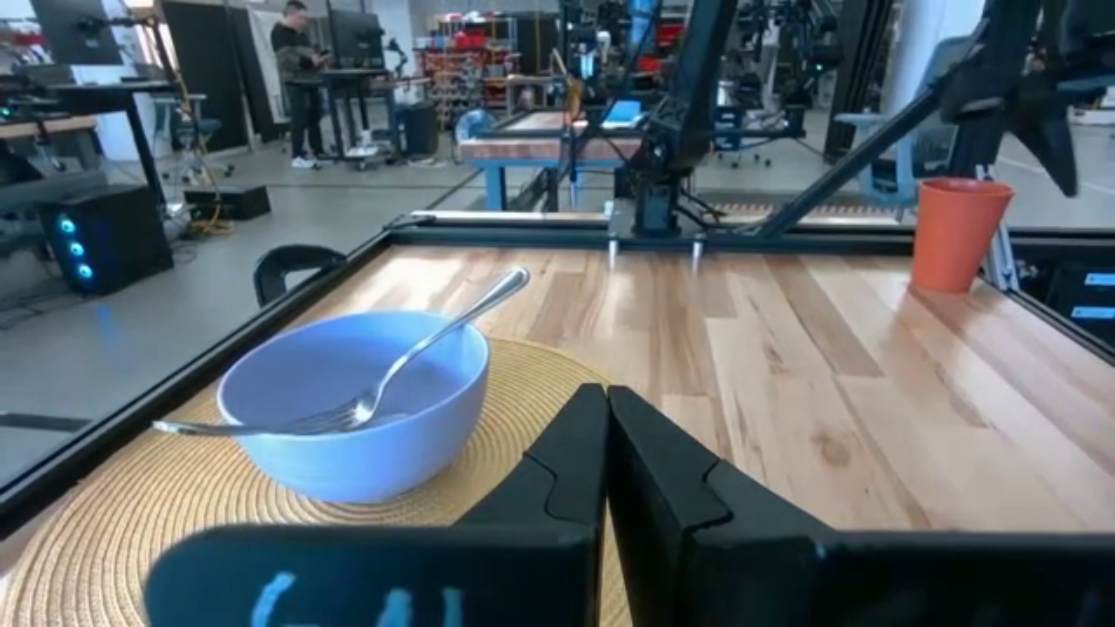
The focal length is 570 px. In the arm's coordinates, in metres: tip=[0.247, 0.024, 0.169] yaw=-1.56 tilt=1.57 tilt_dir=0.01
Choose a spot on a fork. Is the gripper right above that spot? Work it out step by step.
Fork: pixel (371, 401)
Spot straight below the gripper: below the picture
Offset right in the picture ≈ -0.142 m
Offset up in the picture ≈ 0.243 m
Picture right, in the arm's axes = (cos(yaw), sin(yaw)) = (cos(-1.56), sin(-1.56)) = (0.011, -1.000)
Picture up, in the arm's axes = (-sin(yaw), cos(yaw)) = (1.000, 0.011)
Move = offset right × picture right + offset up × picture up = -0.142 × (0.011, -1.000) + 0.243 × (1.000, 0.011) = (0.241, 0.145) m
Target = tip + move = (0.247, 0.024) + (0.241, 0.145) = (0.488, 0.169) m
Length of the move = √(0.241² + 0.145²) = 0.281 m
Lined up (within 0.02 m)? 0.281 ≥ 0.02, so no
